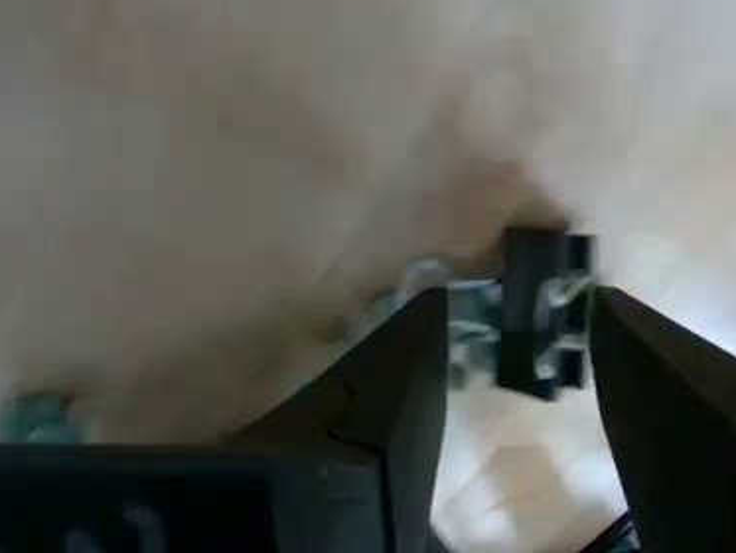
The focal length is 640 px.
The left-right offset of the small black clip at (543, 311) with respect to the end effector is 0.01m to the right.
The small black clip at (543, 311) is at a depth of 0.12m.
